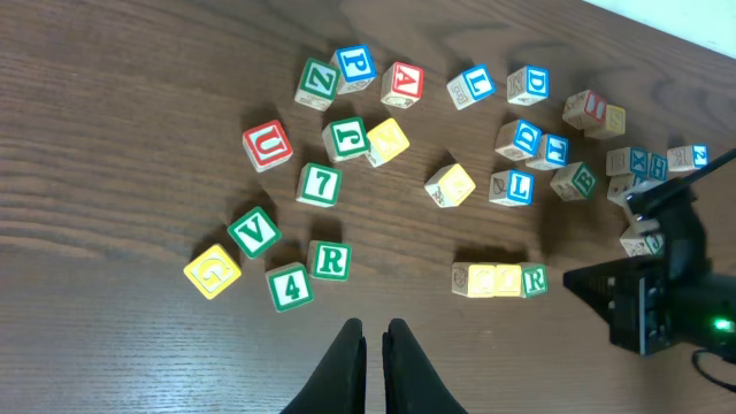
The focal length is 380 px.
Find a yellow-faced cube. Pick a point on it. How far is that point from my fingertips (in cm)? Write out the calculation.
Where the fingertips would meet: at (366, 339), depth ≈ 9.5 cm
Yellow-faced cube: at (451, 184), depth ≈ 34.7 cm
Forward = object depth - fingertip depth = 34.7 - 9.5 = 25.2 cm
Right of the fingertips ≈ 7.6 cm
Down from the fingertips ≈ -5.5 cm
Distance = √(forward² + right² + down²) = √(25.2² + 7.6² + (-5.5)²) = 26.9 cm
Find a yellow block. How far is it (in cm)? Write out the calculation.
Pixel: (213, 270)
Opposite edges: (196, 285), (229, 257)
Size in pixels = √((229 - 196)² + (285 - 257)²) = 43 px
Real size ≈ 3.0 cm
Distance = focal length × real size / size in pixels = 380 × 3.0 / 43 = 26.5 cm
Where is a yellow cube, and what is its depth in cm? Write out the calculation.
Pixel: (389, 143)
Opposite edges: (366, 154), (402, 131)
Size in pixels = √((402 - 366)² + (154 - 131)²) = 43 px
Real size ≈ 3.8 cm
Distance = focal length × real size / size in pixels = 380 × 3.8 / 43 = 33.6 cm
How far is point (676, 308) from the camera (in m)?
0.275
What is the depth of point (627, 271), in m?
0.295
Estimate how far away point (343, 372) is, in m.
0.069
